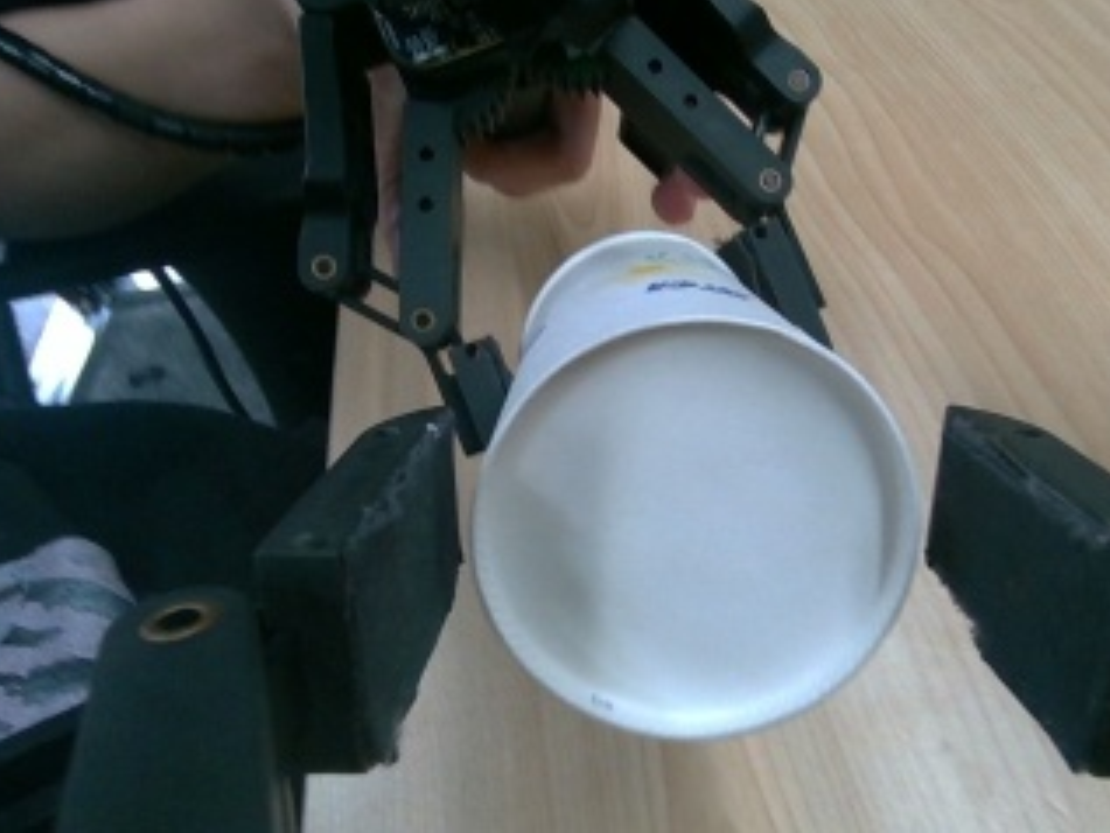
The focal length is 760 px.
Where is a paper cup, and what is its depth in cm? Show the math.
Location: (695, 530)
Opposite edges: (537, 674), (813, 344)
Apparent size = √((813 - 537)² + (674 - 344)²) = 430 px
Real size ≈ 5.5 cm
Depth = focal length × real size / apparent size = 760 × 5.5 / 430 = 9.7 cm
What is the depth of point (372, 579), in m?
0.073
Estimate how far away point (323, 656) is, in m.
0.070
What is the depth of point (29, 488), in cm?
28.7
